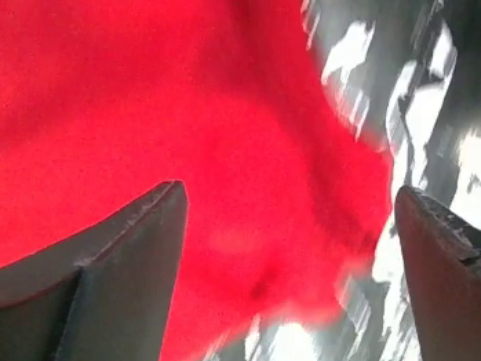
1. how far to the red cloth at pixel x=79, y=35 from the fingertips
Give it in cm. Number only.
11.2
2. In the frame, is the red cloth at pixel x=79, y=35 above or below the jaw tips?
above
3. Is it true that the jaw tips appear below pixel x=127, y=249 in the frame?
no
